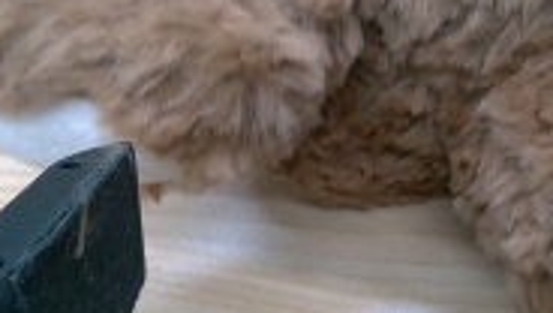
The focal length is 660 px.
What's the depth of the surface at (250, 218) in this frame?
Depth: 217 millimeters.
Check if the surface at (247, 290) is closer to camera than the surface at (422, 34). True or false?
false
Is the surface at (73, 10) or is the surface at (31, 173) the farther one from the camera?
Probably the surface at (31, 173).
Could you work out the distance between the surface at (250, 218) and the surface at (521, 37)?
Around 104 millimeters, point to point.
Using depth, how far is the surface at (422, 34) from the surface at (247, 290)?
They're about 94 millimeters apart.
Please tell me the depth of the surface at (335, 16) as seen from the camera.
I'd say 134 millimeters.
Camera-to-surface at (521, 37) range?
Maybe 153 millimeters.
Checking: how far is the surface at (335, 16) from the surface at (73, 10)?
Around 51 millimeters, point to point.
